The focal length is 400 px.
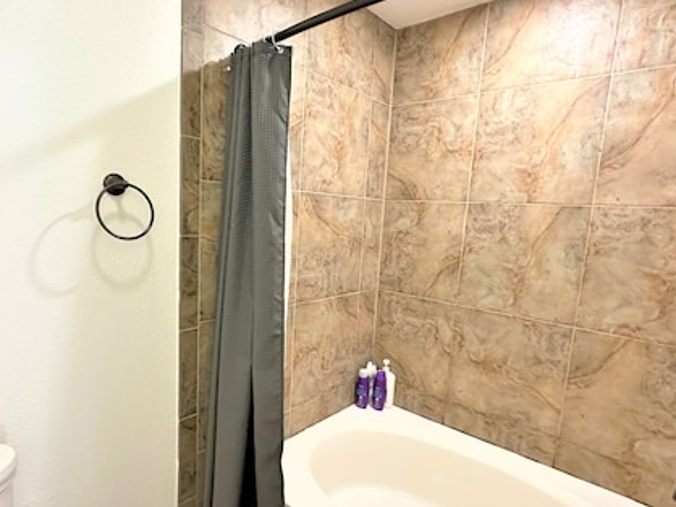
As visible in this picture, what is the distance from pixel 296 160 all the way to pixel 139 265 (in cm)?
70

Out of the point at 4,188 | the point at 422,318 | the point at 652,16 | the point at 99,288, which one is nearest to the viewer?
the point at 4,188

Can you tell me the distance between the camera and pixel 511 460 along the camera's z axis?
1.69 metres

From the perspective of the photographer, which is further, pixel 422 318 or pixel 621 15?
pixel 422 318

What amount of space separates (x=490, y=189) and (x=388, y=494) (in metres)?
1.43

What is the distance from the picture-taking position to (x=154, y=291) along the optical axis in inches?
45.7

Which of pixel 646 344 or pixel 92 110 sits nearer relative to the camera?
pixel 92 110

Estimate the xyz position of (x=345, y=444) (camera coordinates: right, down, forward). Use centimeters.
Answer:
(2, 87, 179)

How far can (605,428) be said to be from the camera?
5.01 ft

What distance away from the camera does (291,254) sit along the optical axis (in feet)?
5.10

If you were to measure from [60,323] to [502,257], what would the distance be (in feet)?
5.15

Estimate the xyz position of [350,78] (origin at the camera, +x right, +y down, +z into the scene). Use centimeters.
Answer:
(4, -73, 173)

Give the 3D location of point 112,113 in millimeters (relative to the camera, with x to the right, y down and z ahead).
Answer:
(-606, -370, 1030)

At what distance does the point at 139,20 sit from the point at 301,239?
0.87 m

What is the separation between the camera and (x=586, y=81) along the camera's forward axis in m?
1.52

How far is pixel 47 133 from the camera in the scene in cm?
92

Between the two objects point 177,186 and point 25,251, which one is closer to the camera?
point 25,251

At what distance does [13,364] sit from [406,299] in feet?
5.05

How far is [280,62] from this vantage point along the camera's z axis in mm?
1114

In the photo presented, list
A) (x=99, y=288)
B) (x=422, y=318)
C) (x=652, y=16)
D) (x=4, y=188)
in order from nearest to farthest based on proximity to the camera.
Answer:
1. (x=4, y=188)
2. (x=99, y=288)
3. (x=652, y=16)
4. (x=422, y=318)

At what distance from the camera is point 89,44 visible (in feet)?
3.21

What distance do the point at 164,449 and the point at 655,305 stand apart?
1694 millimetres

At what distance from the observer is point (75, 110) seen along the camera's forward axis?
0.96 meters
